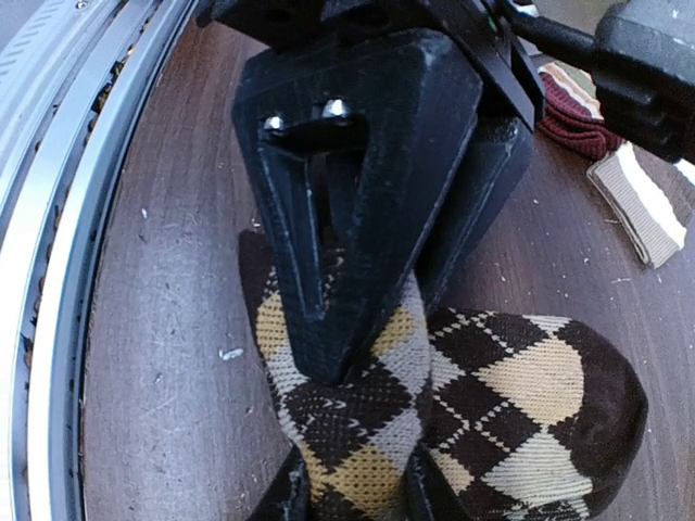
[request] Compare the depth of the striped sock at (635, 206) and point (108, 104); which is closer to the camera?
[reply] point (108, 104)
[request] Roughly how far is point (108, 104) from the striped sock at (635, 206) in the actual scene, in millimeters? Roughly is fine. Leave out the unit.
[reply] 297
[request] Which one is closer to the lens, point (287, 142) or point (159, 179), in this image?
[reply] point (287, 142)
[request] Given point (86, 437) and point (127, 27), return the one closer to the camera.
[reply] point (86, 437)
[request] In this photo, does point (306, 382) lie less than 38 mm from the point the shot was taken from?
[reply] no
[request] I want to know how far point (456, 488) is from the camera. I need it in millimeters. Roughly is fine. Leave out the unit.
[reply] 98
